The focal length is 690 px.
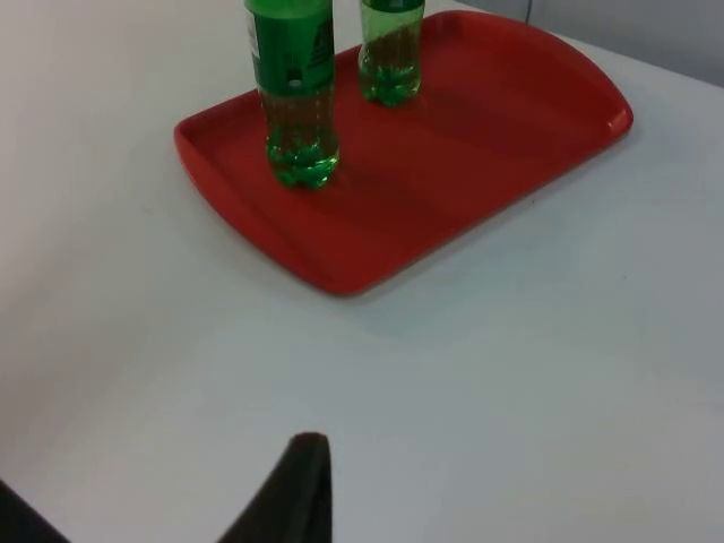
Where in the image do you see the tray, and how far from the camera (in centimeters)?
(453, 148), 61.7 centimeters

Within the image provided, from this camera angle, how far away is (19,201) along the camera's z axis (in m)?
0.583

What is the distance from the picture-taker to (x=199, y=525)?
1.314 feet

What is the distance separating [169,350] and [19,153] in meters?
0.279

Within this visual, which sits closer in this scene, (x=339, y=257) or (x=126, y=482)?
(x=126, y=482)

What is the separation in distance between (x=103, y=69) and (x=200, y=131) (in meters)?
0.164

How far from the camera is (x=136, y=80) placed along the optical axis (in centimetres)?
69.7

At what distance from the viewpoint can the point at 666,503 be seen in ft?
1.330

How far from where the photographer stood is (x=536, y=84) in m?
0.677

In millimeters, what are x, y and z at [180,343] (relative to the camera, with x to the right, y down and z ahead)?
(-126, 37, 485)

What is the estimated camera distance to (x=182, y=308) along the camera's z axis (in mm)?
506

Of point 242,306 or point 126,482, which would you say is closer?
point 126,482

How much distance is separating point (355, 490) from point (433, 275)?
18.1cm

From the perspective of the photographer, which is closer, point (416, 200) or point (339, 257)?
point (339, 257)

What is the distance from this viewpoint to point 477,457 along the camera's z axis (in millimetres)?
425

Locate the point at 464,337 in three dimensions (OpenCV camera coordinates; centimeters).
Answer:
(7.3, 3.3, 48.4)

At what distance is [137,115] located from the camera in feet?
2.161

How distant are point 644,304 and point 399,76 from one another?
30.1 cm
